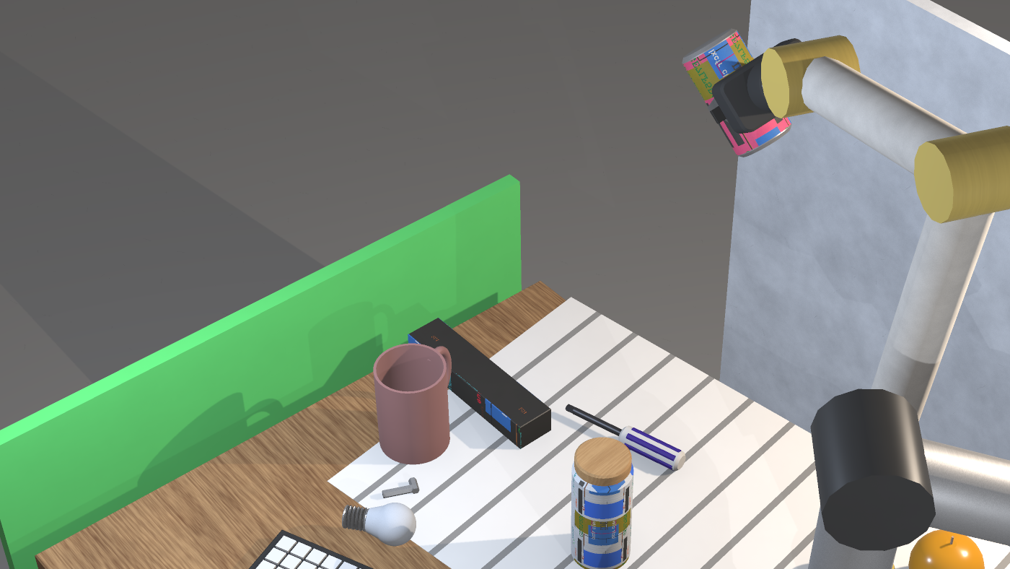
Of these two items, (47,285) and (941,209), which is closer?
(941,209)

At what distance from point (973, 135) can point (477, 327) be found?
884 millimetres

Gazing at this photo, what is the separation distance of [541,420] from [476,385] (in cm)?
8.8

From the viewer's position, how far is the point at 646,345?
2.14m

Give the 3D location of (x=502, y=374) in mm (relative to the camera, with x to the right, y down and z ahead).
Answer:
(-3, 103, 2059)

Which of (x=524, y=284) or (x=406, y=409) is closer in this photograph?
(x=406, y=409)

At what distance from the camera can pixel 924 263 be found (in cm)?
147.8

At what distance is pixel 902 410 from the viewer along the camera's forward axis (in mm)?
1420

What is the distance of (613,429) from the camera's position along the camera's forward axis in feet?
6.61

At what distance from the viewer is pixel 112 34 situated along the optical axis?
13.240 feet

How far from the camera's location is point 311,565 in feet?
6.14

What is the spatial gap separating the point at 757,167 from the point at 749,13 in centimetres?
175.2

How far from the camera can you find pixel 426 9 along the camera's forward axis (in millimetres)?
4094

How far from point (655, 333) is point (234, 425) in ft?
4.26

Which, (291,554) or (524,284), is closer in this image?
(291,554)

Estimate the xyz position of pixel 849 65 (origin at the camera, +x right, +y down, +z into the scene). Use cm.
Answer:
(31.1, -19.7, 162.4)

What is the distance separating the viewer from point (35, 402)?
313.7 cm

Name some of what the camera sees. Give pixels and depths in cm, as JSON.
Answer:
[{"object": "mug", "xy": [415, 413], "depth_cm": 195.1}, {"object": "jar", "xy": [602, 504], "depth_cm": 180.3}]
